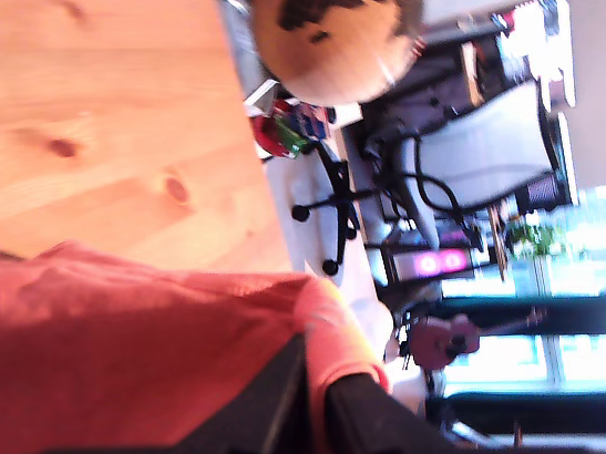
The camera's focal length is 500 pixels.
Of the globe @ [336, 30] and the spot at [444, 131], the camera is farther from the spot at [444, 131].
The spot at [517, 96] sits 1.98 metres from the camera.
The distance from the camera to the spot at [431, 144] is 2.16 metres.
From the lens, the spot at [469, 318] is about 3.62 metres away.
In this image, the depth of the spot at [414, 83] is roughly 3.09 metres.
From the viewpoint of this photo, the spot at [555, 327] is 3.37 metres away.
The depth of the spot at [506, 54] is 3.16 metres.
